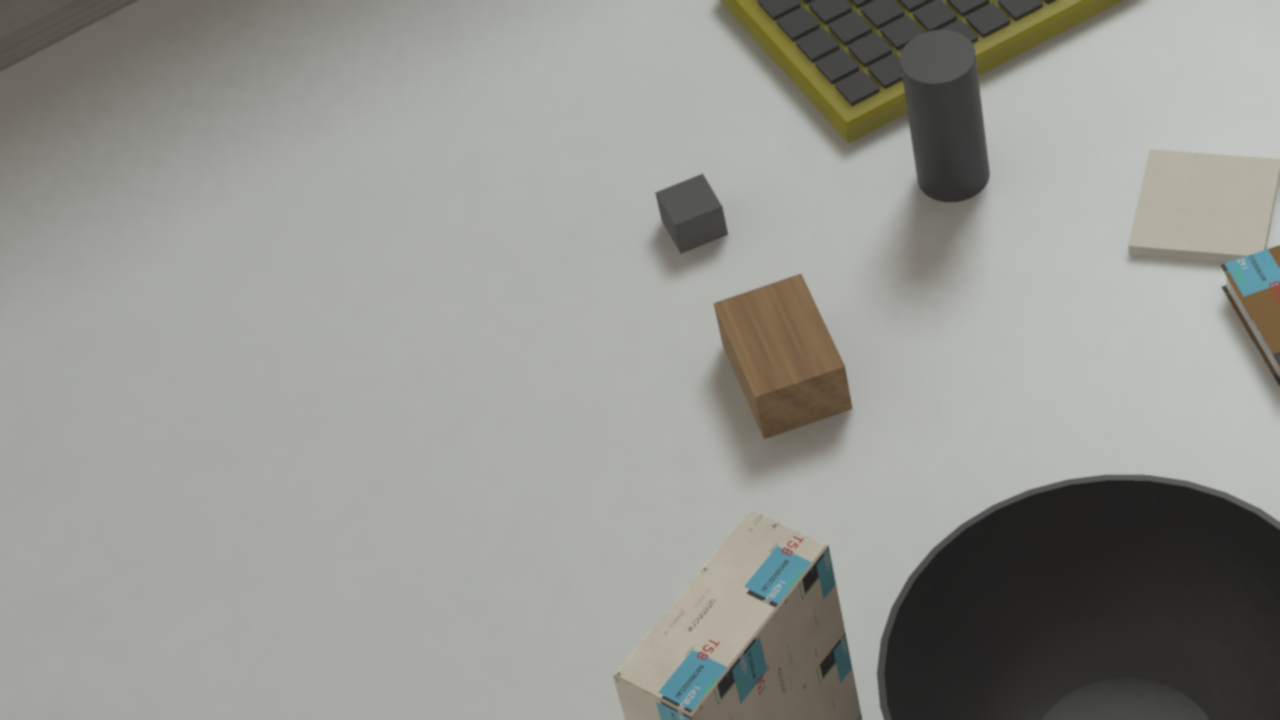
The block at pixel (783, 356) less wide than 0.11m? yes
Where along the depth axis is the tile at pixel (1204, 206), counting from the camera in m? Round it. 1.6m
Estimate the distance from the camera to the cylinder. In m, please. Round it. 1.6m
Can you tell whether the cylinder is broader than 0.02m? yes
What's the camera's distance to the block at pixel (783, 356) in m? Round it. 1.6m
